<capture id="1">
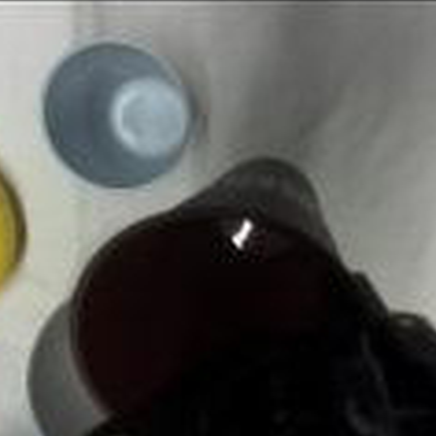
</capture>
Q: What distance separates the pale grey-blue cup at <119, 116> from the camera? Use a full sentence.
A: Along the camera's viewing axis, the pale grey-blue cup at <119, 116> is 32.2 cm out.
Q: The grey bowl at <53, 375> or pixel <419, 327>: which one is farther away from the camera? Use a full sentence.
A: Of the grey bowl at <53, 375> and pixel <419, 327>, the one with the larger depth is the grey bowl at <53, 375>.
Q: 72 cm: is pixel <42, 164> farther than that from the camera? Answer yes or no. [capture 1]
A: No.
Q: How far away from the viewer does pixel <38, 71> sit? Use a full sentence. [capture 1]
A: The depth of pixel <38, 71> is 32.4 cm.
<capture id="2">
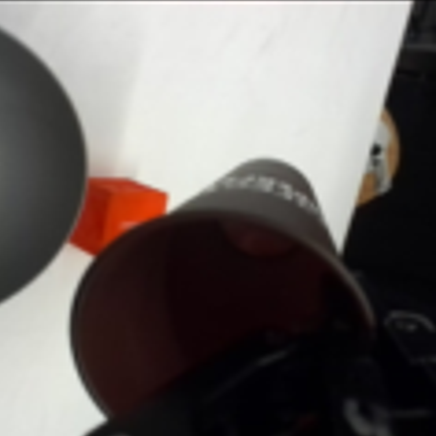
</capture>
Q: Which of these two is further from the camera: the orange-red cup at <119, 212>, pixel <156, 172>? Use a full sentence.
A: Comparing how far the orange-red cup at <119, 212> and pixel <156, 172> are from the camera, the farther is pixel <156, 172>.
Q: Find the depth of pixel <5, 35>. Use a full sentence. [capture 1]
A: Along the camera's viewing axis, pixel <5, 35> is 32.1 cm out.
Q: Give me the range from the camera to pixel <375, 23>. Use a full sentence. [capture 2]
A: From where the picture was taken, pixel <375, 23> is about 62.1 cm away.
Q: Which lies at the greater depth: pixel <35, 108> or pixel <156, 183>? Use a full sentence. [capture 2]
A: Between pixel <35, 108> and pixel <156, 183>, the object deeper in the scene is pixel <156, 183>.
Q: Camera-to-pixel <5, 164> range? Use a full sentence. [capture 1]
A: In camera coordinates, pixel <5, 164> has a depth of 34.0 cm.
